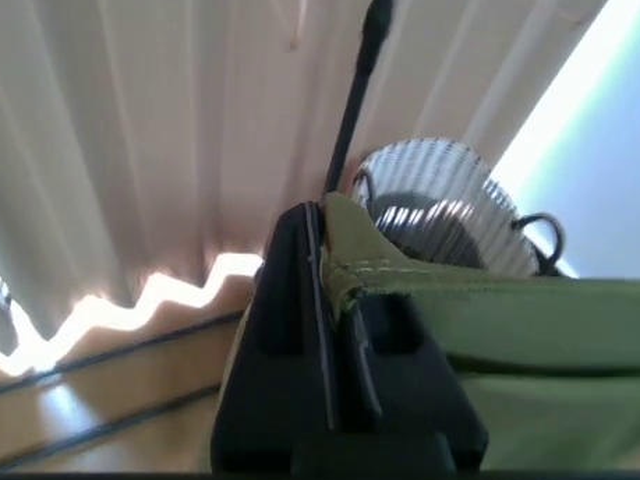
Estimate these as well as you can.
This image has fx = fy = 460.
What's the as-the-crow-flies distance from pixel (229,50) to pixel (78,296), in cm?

65.2

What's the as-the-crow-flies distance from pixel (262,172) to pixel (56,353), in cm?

63.1

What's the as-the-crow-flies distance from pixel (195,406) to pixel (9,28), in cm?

79.6

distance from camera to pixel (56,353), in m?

1.009

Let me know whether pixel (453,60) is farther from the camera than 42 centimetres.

Yes.

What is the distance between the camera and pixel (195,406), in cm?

100.7

